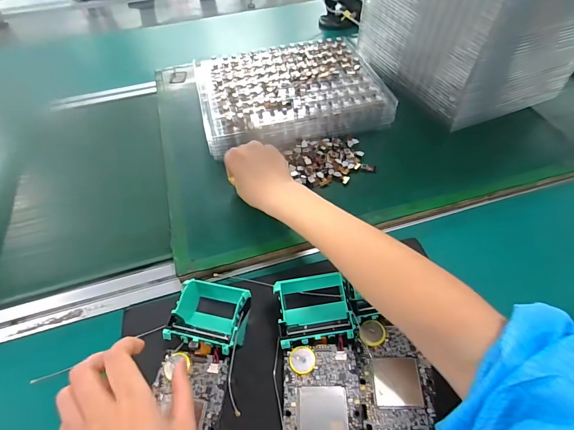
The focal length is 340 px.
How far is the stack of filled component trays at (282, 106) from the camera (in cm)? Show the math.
Endpoints: (205, 131), (394, 94)
True span: about 32.0 cm
Span in the image = sqrt((394 - 205)^2 + (131 - 94)^2) = 193 px
Distance = focal length * true span / span in the image = 340 * 32.0 / 193 = 56.4 cm
